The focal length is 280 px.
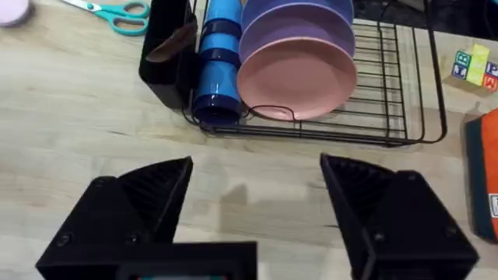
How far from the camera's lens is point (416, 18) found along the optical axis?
1.78 meters

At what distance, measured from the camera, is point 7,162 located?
46.2 centimetres

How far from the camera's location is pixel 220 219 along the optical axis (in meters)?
0.46

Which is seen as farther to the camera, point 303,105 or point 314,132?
point 303,105

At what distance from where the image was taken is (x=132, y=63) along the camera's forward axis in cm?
53.2

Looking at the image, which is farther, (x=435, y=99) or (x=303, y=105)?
(x=435, y=99)

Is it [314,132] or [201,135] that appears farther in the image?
[201,135]

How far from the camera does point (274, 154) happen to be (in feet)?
1.64

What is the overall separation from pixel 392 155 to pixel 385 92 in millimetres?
128

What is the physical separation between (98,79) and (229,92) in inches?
10.32

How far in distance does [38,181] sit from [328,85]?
0.49 meters

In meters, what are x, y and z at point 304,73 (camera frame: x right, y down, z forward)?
(0.079, -0.095, 0.430)

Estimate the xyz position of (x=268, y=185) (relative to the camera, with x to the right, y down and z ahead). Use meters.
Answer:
(0.027, 0.084, 0.483)

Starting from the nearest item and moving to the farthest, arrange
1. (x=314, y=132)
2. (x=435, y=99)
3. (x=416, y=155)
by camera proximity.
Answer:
(x=314, y=132) → (x=416, y=155) → (x=435, y=99)

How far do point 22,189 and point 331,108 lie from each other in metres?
0.52

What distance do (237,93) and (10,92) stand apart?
1.326 ft

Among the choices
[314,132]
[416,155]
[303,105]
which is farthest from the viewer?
[416,155]

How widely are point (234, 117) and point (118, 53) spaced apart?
0.27 meters

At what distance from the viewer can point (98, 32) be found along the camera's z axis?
1.791ft

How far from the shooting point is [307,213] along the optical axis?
475 mm

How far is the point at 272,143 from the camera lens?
505 mm

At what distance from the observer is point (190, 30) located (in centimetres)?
29.4

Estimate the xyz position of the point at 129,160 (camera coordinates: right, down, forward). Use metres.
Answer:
(-0.206, 0.041, 0.478)
